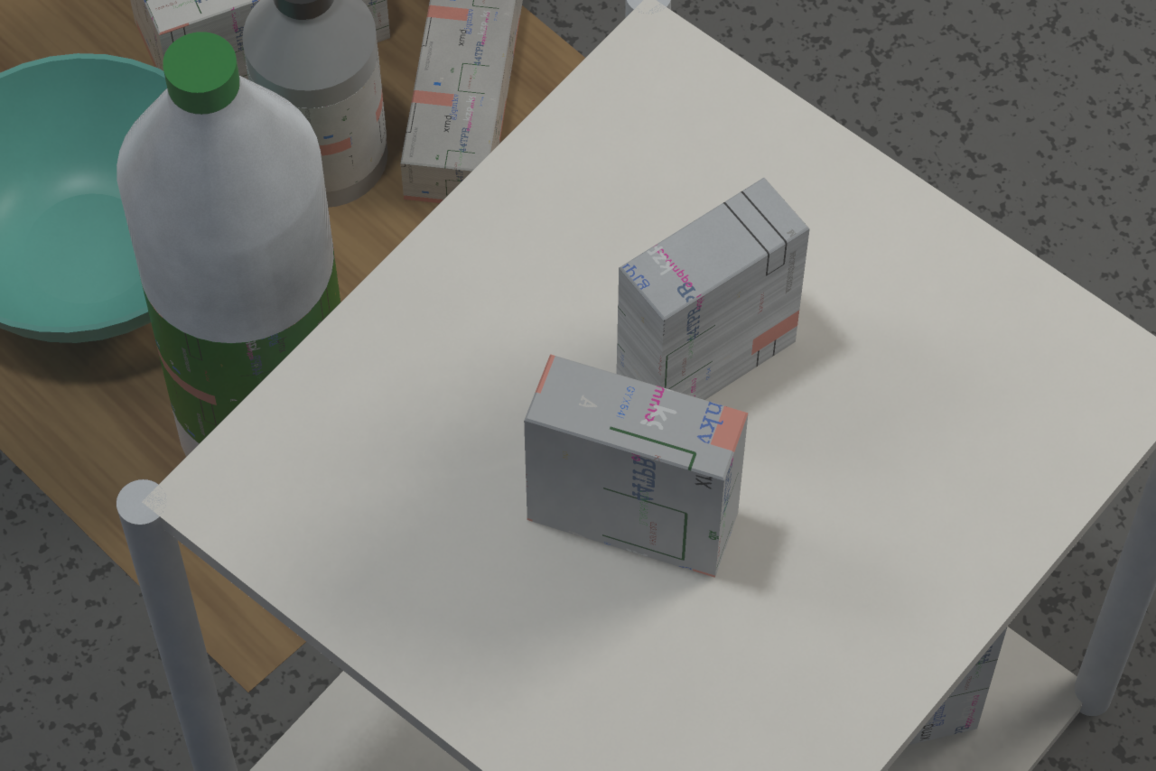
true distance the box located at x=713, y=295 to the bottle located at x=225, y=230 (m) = 0.28
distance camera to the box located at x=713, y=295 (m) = 1.12
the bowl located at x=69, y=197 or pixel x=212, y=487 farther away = bowl located at x=69, y=197
